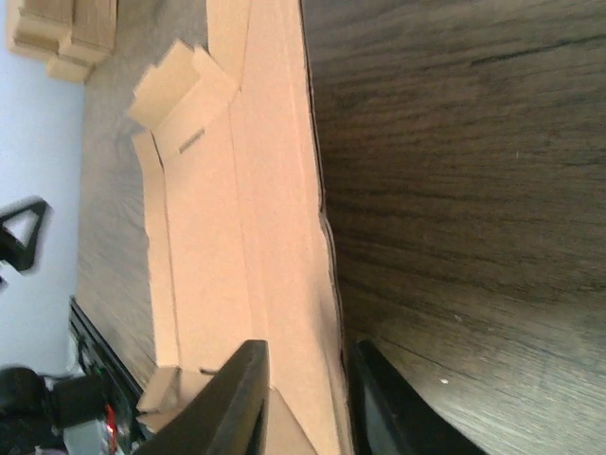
What's the range from the camera to the spot at [201, 377]?
A: 99.8 cm
B: 54.9 cm
C: 16.6 cm
D: 30.2 cm
D: 30.2 cm

Camera-wise, the spot at [401, 38] or the spot at [58, 27], which is closer?
A: the spot at [58, 27]
B: the spot at [401, 38]
B: the spot at [401, 38]

Compute the norm of the vector from the spot at [109, 100] to the spot at [440, 195].
A: 52.7 cm
B: 99.6 cm
C: 27.8 cm
D: 14.7 cm
A: 52.7 cm

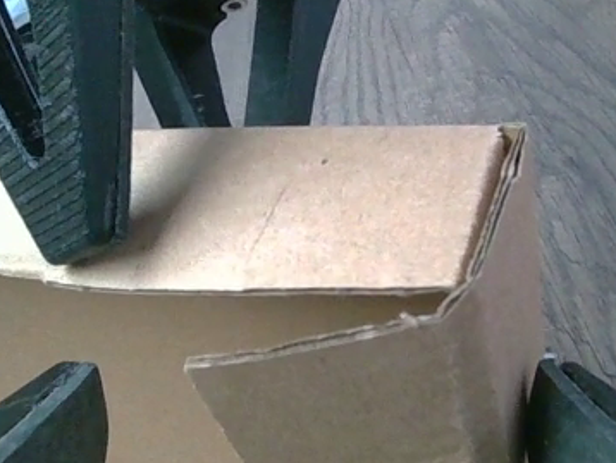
What's the range from the camera to the spot at [176, 90]?
A: 14.1 cm
B: 6.6 cm
A: 14.1 cm

Camera-wise, the spot at [613, 200] or the spot at [207, 62], which is closer?
A: the spot at [613, 200]
B: the spot at [207, 62]
B: the spot at [207, 62]

Compute the norm of the vector from the spot at [157, 81] to the spot at [207, 62]. Measure in centimeters.
1.2 cm

